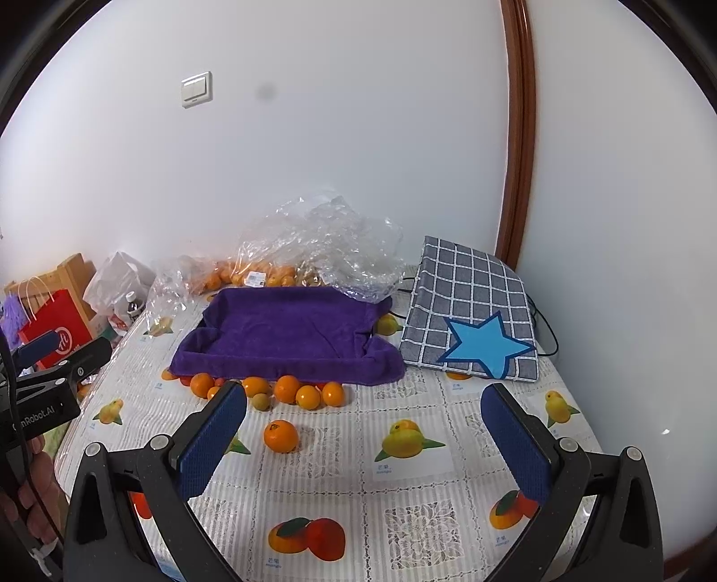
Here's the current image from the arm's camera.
Relative to the camera, the fruit-print tablecloth at (448, 484) sits at a depth of 10.2 inches.
Looking at pixel (290, 388) and the purple towel-lined tray at (287, 331), what sits nearer the lens is pixel (290, 388).
Pixel (542, 174) has a depth from the camera of 19.7 inches.
In camera coordinates, pixel (274, 220) has a depth of 23.8 inches.
